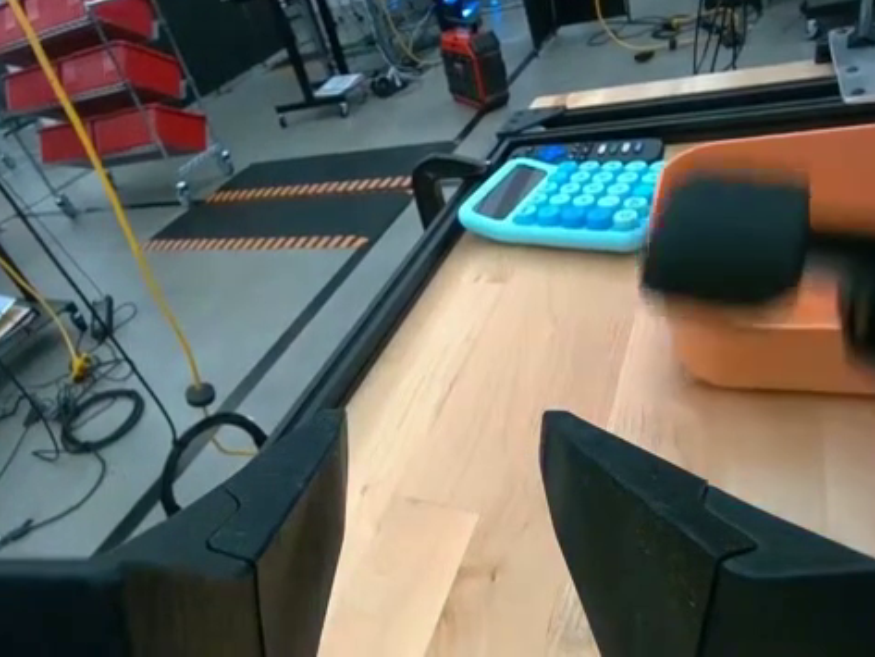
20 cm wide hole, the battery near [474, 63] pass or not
no
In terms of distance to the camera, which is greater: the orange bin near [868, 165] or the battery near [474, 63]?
the battery
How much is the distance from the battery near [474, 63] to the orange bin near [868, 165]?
about 3070 mm
